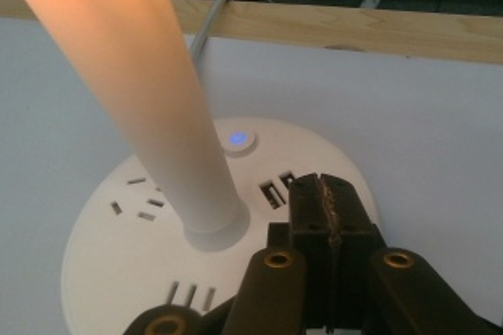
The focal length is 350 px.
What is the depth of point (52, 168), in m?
0.196
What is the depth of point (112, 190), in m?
0.141
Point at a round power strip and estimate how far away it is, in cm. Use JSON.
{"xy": [134, 268], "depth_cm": 11.9}
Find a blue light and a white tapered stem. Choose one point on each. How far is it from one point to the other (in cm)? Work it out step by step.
Blue light: pixel (237, 139), depth ≈ 14.9 cm
White tapered stem: pixel (113, 29), depth ≈ 5.9 cm
Difference across the image ≈ 1.1 cm
Depth difference = 14.9 − 5.9 = 9.0 cm
Distance = √(difference across the image² + depth difference²) = √(1.1² + 9.0²) = 9.1 cm
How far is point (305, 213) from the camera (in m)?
0.084
